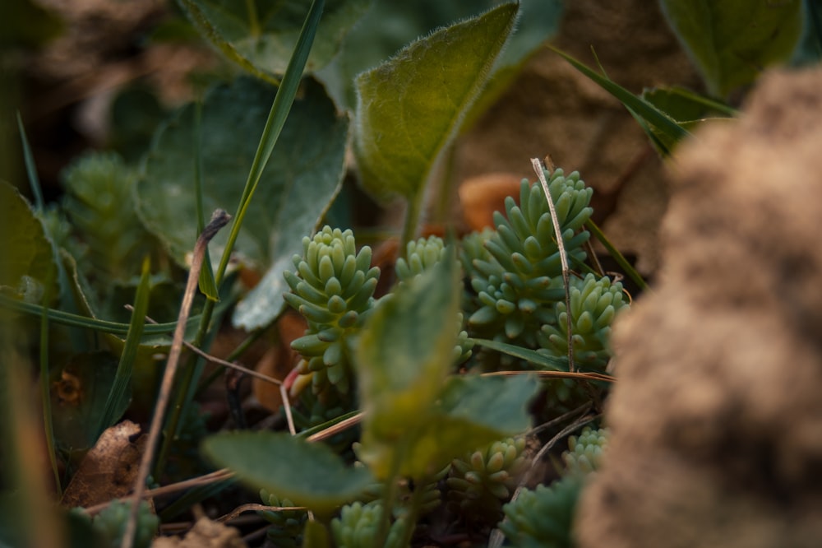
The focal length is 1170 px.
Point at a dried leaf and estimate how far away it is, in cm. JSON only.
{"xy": [107, 467], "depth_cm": 16.6}
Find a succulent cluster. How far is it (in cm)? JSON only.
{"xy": [527, 258], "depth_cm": 17.0}
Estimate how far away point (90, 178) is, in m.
0.217
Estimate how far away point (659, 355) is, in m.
0.121
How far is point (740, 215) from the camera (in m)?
0.121
